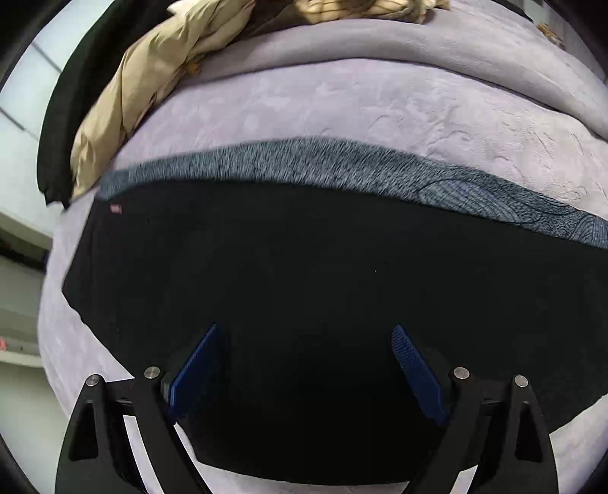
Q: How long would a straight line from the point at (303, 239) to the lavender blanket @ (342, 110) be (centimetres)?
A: 11.8 centimeters
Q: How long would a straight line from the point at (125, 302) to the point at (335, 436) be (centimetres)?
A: 17.8 centimeters
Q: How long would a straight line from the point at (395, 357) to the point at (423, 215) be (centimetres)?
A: 8.0 centimeters
